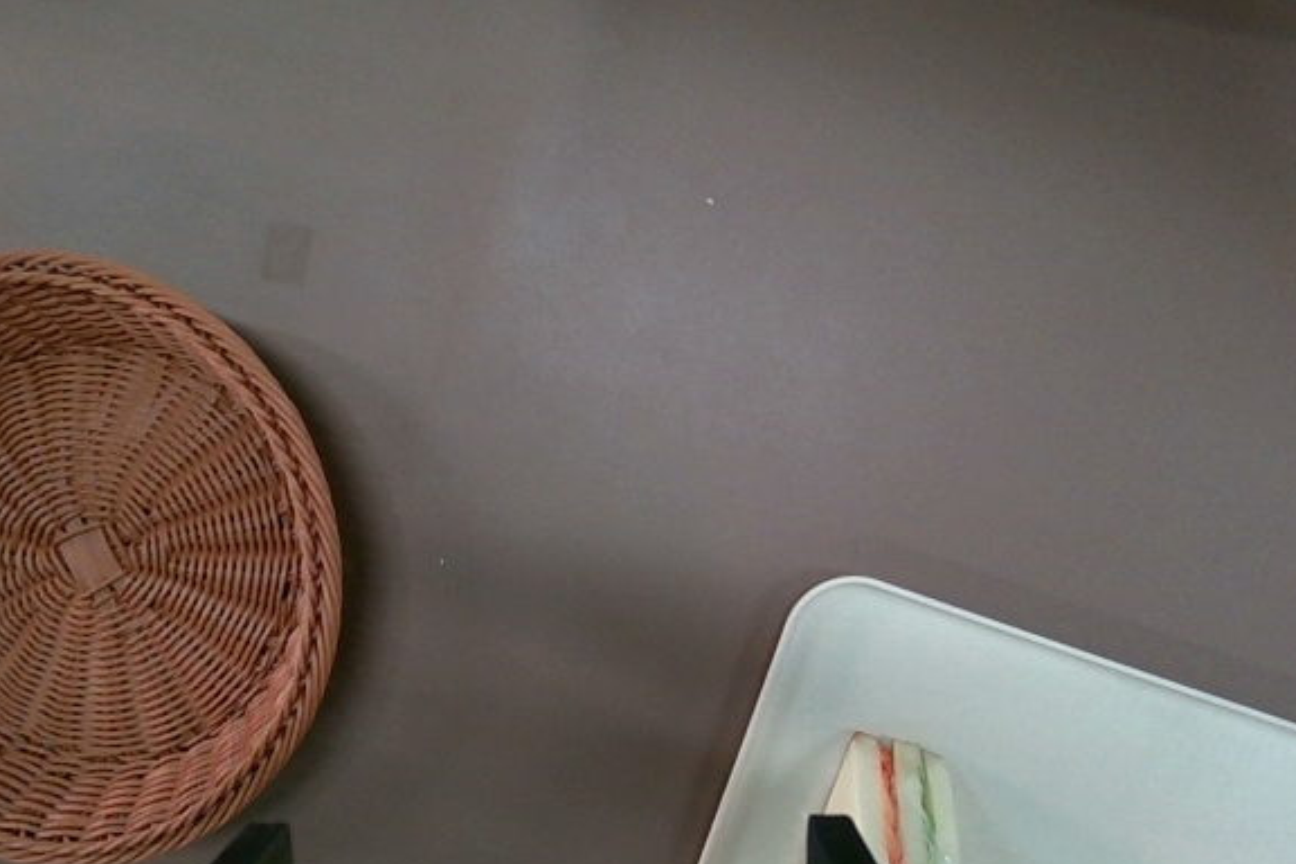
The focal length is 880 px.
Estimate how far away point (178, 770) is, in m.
0.44
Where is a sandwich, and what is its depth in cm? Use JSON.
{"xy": [901, 824], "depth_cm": 39.9}
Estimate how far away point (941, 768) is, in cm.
42.1
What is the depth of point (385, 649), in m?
0.45
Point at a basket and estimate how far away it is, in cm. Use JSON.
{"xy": [97, 637], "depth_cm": 45.0}
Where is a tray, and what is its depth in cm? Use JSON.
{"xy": [1099, 727], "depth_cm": 41.7}
